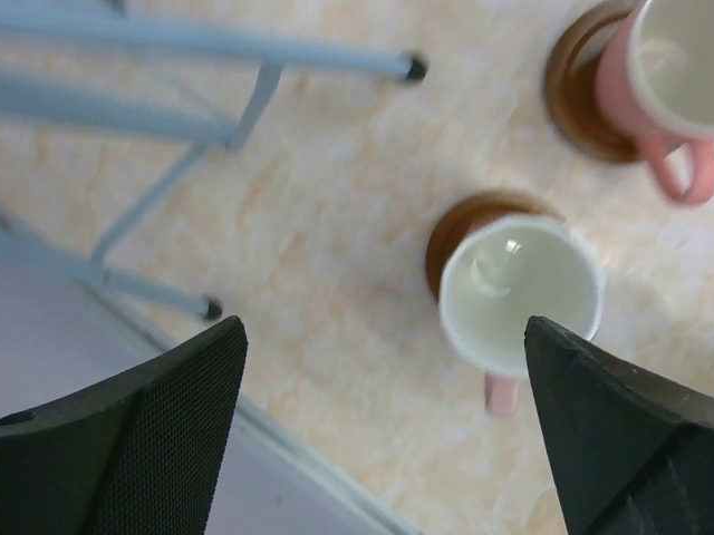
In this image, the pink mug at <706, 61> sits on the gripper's right.
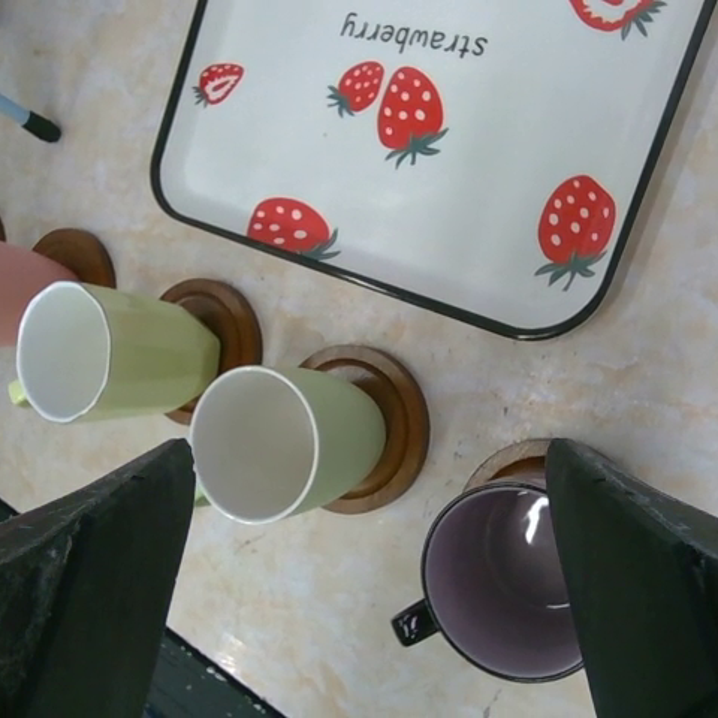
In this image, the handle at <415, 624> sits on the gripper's right.
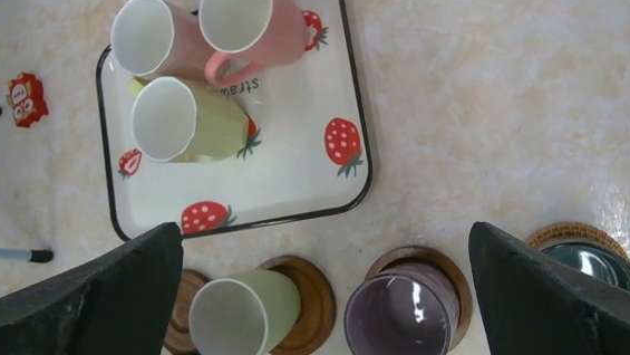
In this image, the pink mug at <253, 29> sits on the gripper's left.
